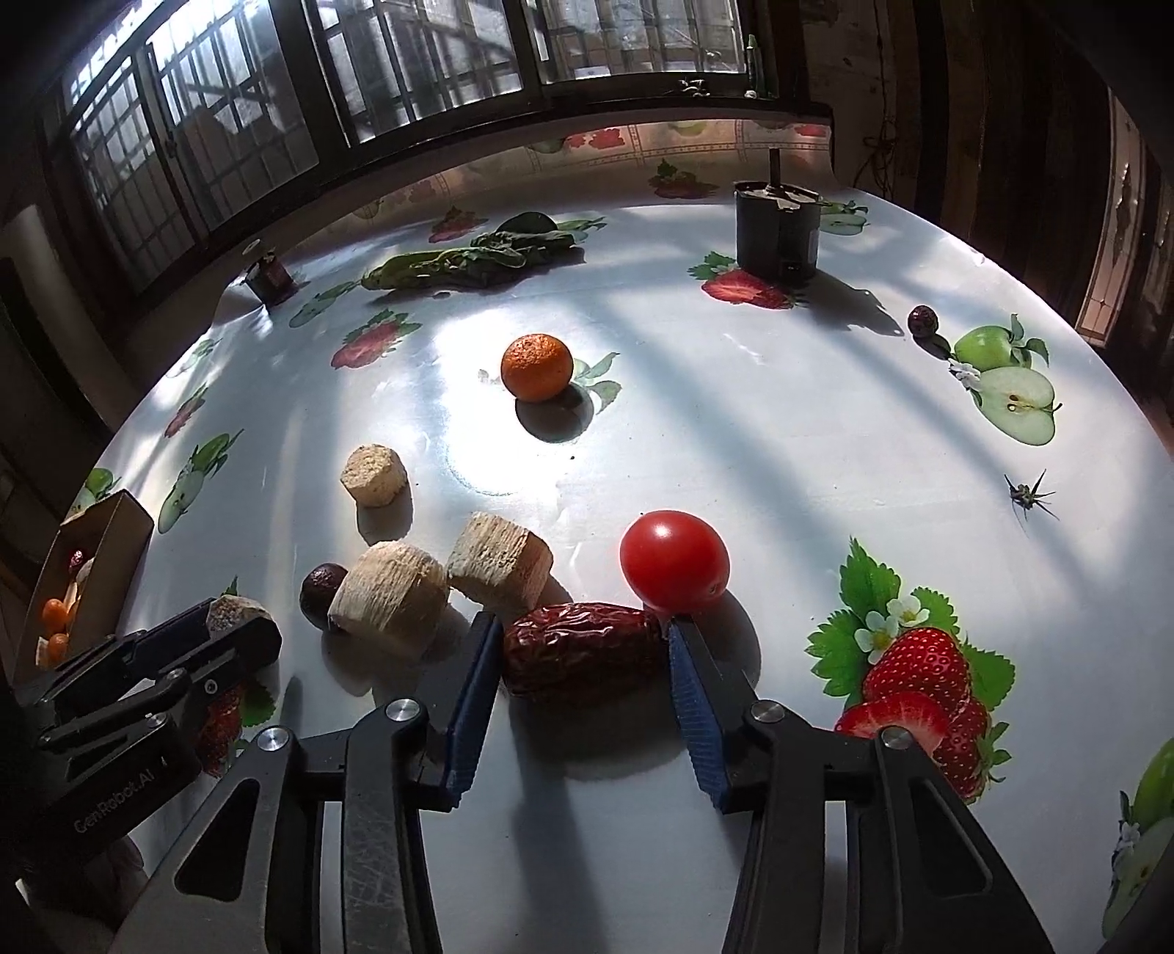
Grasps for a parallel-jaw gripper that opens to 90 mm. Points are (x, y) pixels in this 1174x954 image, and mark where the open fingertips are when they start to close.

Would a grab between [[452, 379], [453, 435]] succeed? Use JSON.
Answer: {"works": false, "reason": "misses"}

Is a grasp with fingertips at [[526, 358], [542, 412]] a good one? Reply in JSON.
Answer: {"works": true}

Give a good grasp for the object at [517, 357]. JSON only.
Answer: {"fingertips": [[482, 434], [607, 346]]}

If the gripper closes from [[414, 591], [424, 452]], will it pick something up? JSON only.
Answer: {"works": false, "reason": "slips"}

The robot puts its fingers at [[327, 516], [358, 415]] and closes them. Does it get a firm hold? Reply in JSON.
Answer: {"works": false, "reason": "misses"}

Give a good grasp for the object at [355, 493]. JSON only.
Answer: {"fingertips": [[338, 519], [424, 450]]}

